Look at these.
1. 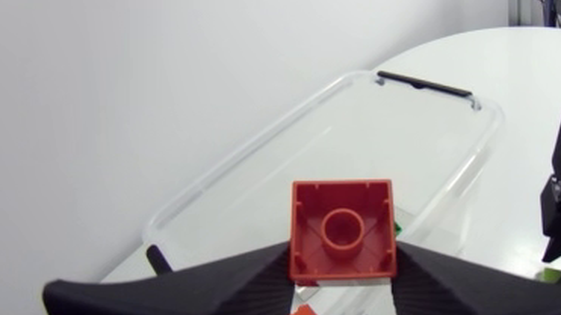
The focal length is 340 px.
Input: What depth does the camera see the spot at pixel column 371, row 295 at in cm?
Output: approximately 17.4 centimeters
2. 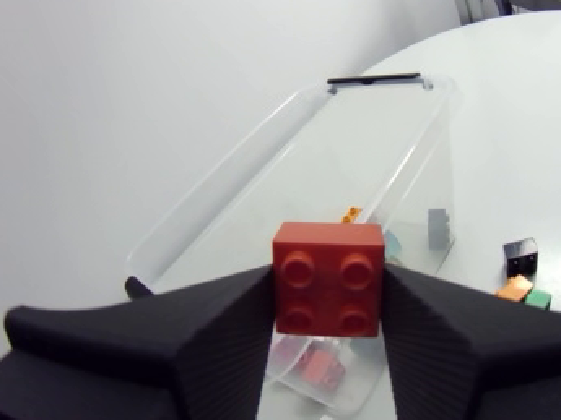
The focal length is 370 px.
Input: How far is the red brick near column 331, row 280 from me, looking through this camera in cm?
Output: approximately 9.4 centimeters
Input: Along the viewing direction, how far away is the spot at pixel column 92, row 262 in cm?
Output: approximately 50.7 centimeters
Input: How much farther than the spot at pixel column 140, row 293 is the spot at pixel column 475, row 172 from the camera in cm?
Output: approximately 18.0 centimeters
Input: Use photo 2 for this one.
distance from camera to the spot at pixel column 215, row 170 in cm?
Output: approximately 33.8 centimeters
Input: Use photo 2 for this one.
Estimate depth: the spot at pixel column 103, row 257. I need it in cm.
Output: approximately 51.9 centimeters
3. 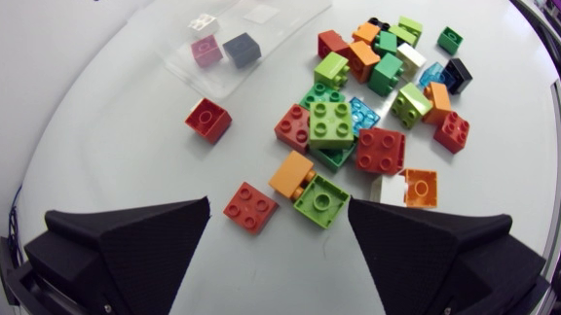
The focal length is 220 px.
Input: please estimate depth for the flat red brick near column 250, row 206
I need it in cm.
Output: approximately 16.7 centimeters
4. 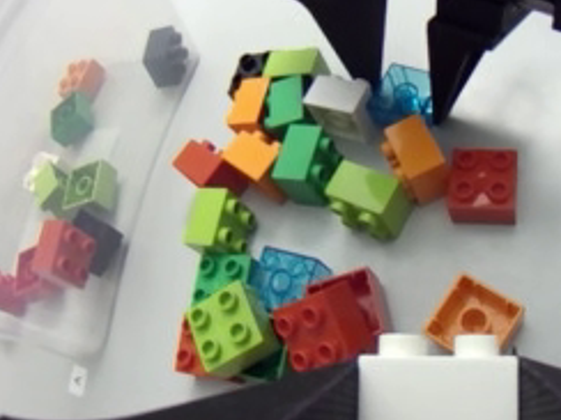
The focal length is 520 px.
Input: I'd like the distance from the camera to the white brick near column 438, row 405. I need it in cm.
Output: approximately 9.2 centimeters
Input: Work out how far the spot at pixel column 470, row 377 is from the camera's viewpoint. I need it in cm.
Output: approximately 9.1 centimeters
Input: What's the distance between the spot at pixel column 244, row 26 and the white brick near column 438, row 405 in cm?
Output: approximately 33.7 centimeters
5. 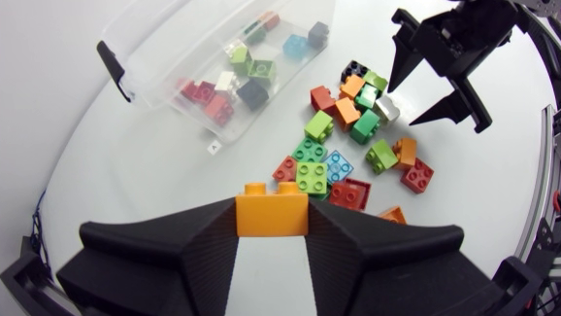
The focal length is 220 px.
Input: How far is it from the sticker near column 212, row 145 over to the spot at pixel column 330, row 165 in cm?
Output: approximately 16.1 centimeters
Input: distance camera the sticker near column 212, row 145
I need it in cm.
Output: approximately 29.6 centimeters
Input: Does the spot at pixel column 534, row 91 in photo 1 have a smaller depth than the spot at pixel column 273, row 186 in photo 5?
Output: no
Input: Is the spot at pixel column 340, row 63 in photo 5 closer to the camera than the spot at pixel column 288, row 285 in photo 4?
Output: no
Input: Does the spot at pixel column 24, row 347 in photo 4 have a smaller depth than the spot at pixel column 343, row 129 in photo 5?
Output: no
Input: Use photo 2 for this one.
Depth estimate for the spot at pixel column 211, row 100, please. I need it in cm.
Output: approximately 60.7 centimeters
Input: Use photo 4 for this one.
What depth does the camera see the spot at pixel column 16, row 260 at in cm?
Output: approximately 24.3 centimeters
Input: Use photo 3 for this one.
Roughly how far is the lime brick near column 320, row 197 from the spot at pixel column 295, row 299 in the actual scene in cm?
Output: approximately 9.1 centimeters
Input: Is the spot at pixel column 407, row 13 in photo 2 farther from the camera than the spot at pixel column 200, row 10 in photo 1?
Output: yes
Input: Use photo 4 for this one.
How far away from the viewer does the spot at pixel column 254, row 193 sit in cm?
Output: approximately 30.1 centimeters
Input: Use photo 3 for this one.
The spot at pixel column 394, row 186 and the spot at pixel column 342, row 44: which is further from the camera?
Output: the spot at pixel column 342, row 44
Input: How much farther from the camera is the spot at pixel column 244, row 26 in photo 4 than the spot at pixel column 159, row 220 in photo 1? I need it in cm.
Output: 9.6 centimeters
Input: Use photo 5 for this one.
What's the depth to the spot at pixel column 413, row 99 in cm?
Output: approximately 26.9 centimeters
